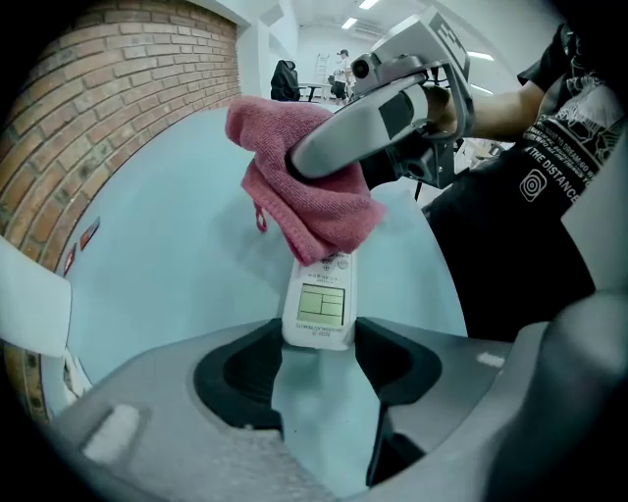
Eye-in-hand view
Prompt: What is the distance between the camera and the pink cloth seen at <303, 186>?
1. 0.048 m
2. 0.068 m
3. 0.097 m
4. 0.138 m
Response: 3

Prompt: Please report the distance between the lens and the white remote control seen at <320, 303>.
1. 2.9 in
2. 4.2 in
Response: 1

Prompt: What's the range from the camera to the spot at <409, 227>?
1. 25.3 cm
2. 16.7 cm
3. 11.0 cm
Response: 2

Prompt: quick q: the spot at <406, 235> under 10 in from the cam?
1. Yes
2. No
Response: 1

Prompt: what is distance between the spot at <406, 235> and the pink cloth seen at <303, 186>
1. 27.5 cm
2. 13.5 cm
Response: 2

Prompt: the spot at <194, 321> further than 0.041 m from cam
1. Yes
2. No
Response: 1

